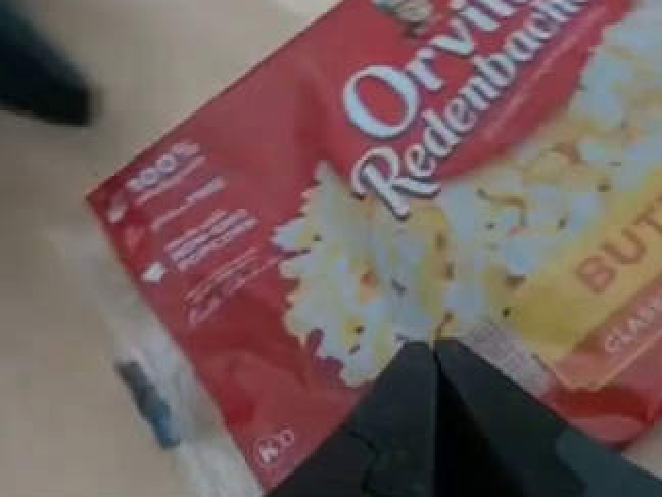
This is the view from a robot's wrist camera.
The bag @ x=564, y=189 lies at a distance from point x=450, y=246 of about 2.3 cm.
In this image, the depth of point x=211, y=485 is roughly 11.5 cm.
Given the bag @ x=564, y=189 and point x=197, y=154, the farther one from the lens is point x=197, y=154.
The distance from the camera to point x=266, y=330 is 12.4 cm.
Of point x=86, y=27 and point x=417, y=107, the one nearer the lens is point x=417, y=107.
